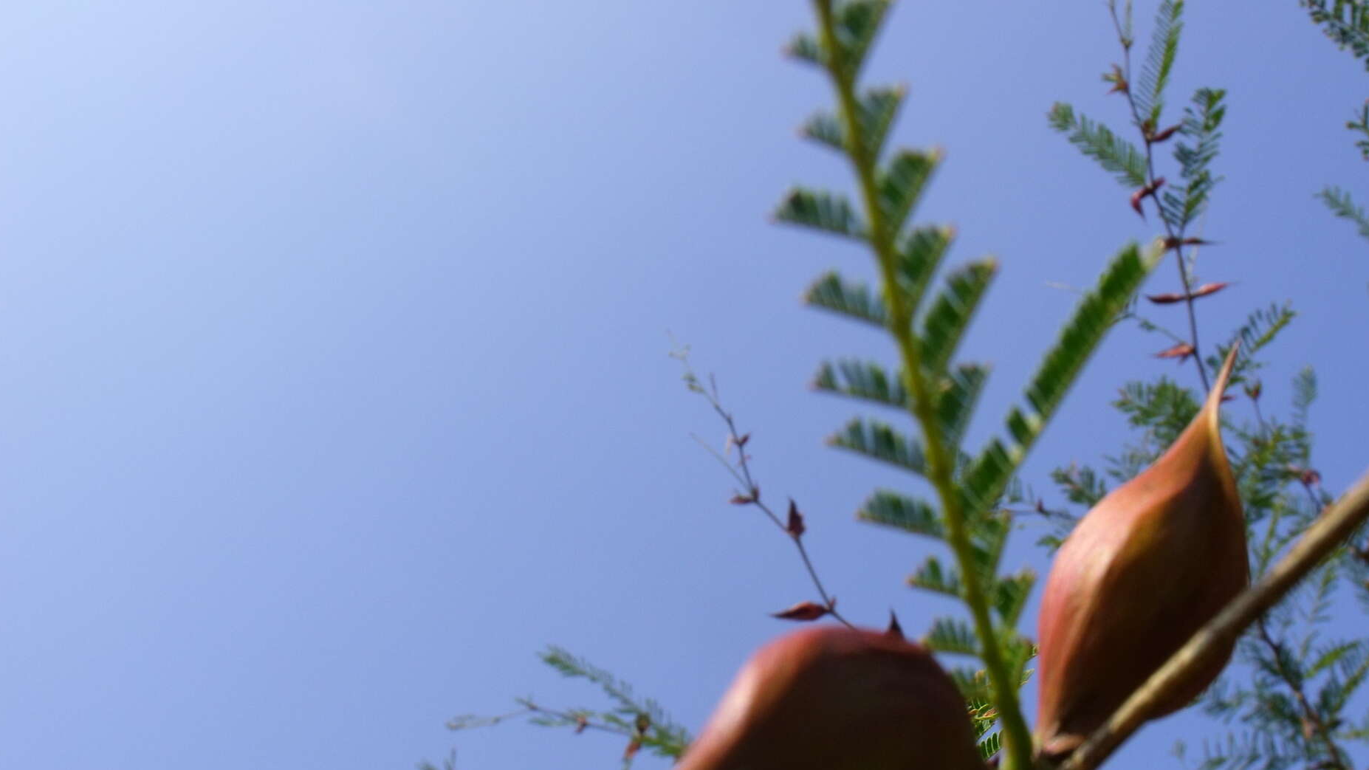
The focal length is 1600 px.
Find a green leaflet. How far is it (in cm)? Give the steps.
Pixel: (1055, 378)
Edge pixels: (967, 514), (1140, 251)
Size in the image = sqrt((1140 - 967)^2 + (514 - 251)^2) = 315 px
Real size: about 3.0 cm
Distance from the camera = focal length * real size / size in the image = 1600 * 3.0 / 315 = 15.2 cm
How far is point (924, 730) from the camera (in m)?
0.151
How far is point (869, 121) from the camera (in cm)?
14.3
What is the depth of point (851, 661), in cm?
14.9
